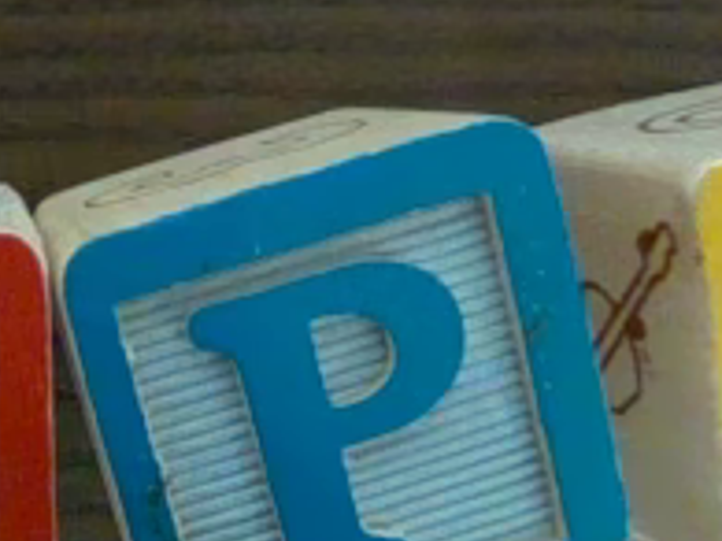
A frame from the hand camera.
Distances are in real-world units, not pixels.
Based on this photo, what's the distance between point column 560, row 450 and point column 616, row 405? 1.6cm.
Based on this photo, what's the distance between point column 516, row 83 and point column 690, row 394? 3.3cm.
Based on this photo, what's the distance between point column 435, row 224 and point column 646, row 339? 2.0cm.
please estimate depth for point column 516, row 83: 10.4cm.
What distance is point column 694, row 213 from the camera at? 7.6cm.
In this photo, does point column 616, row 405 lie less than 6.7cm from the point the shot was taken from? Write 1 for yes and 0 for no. 0
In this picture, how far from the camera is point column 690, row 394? 8.1cm.
